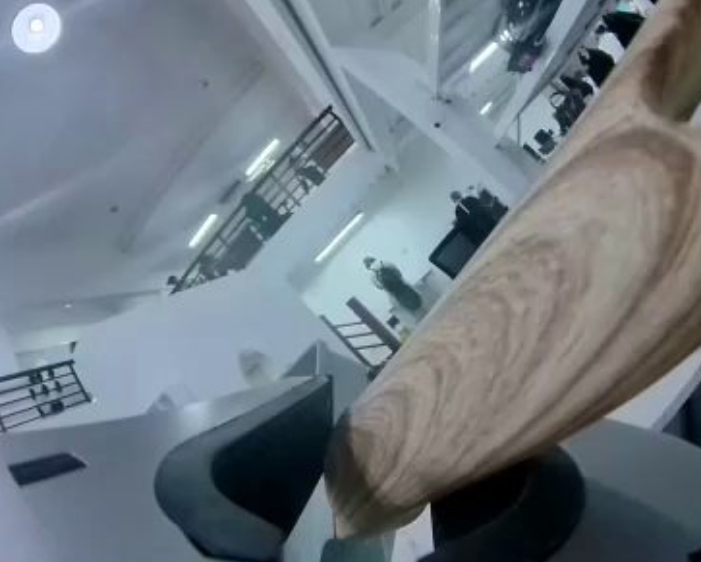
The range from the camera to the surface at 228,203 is 685 centimeters.
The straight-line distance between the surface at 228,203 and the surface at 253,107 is 243 centimeters.
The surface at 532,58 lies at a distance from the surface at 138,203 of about 693 centimeters.
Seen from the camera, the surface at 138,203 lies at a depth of 534 centimeters.
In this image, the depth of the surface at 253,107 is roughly 549 centimeters.
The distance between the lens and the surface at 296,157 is 449 centimeters.
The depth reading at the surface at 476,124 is 134 centimeters.
